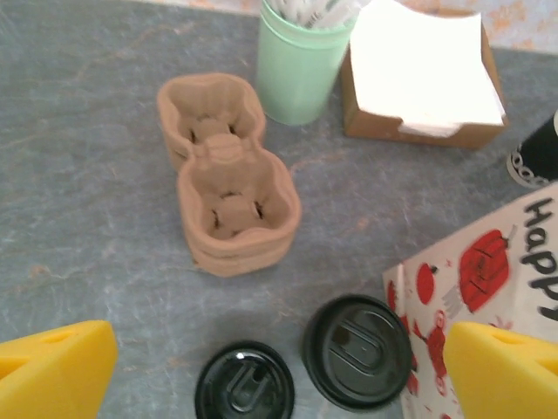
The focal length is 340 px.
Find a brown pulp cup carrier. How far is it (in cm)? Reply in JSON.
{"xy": [241, 211], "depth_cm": 34.8}
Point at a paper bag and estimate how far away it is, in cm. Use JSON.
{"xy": [491, 274], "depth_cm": 21.8}
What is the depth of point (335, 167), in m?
0.462
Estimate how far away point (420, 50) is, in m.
0.500
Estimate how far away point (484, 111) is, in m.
0.458
